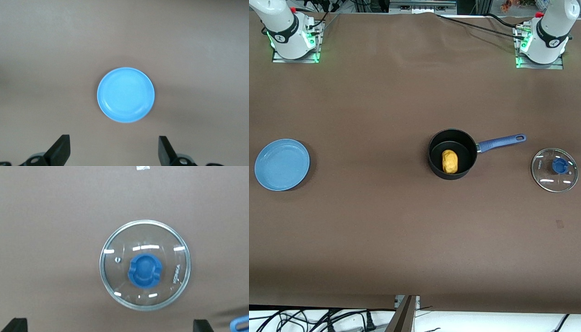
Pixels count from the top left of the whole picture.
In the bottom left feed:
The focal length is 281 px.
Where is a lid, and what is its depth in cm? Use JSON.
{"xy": [146, 265], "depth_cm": 48.6}
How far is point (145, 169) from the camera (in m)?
0.527
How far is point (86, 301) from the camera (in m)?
0.536
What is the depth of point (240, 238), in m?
0.524
